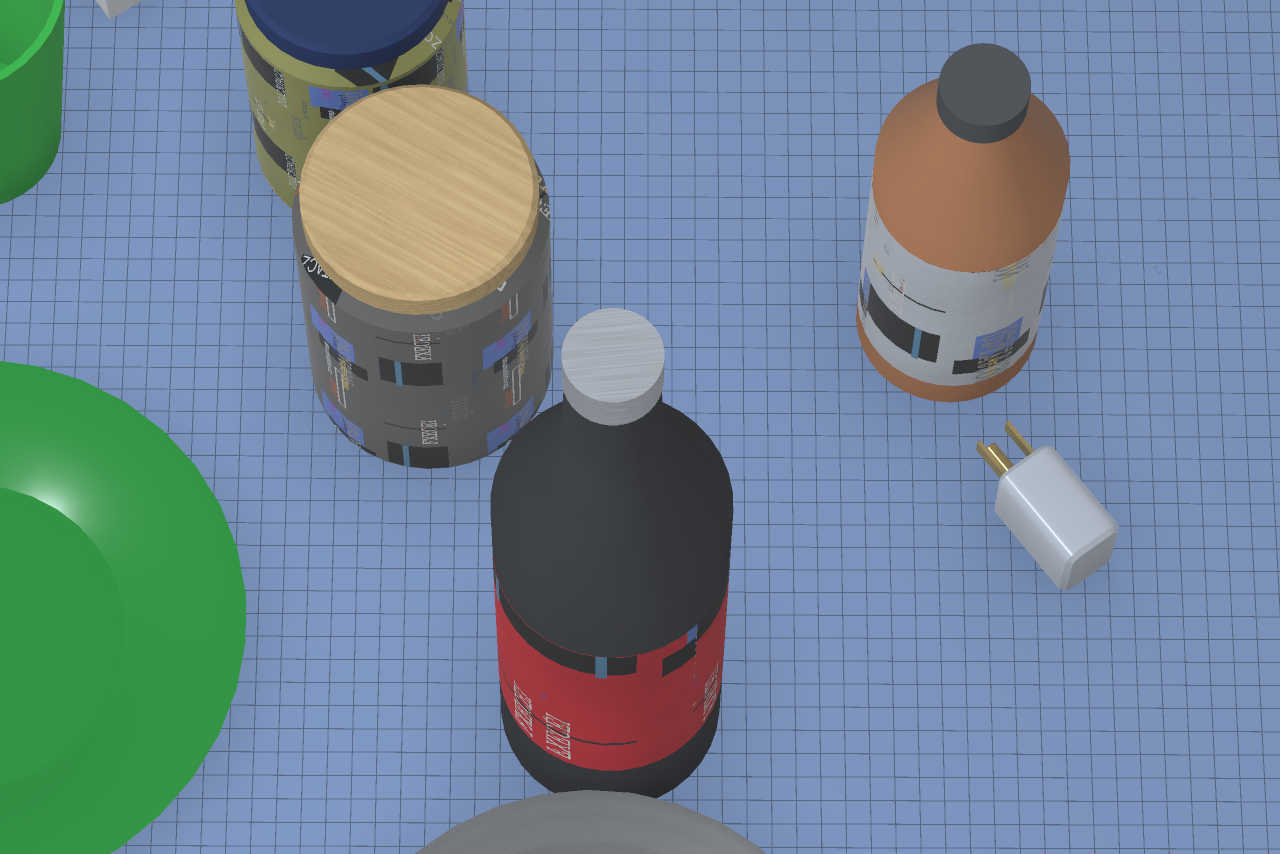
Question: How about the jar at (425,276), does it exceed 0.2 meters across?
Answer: No

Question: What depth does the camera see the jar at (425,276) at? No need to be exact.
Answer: Around 1.6 meters

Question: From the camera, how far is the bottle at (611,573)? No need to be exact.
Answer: Around 1.5 meters

